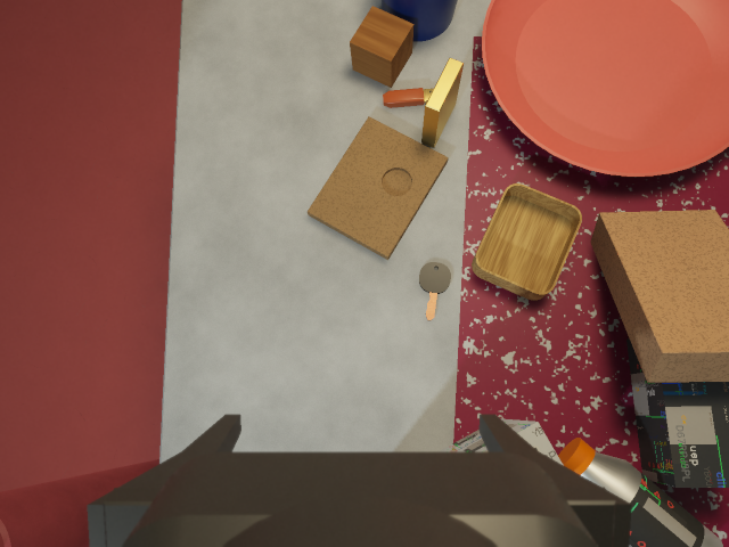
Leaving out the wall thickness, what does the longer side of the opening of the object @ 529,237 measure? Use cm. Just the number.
7.8
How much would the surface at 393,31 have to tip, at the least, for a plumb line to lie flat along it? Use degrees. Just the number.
90
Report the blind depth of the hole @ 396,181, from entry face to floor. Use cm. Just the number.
0.5
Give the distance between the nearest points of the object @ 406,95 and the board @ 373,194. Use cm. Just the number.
1.9
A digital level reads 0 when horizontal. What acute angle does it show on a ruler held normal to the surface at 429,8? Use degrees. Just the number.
2
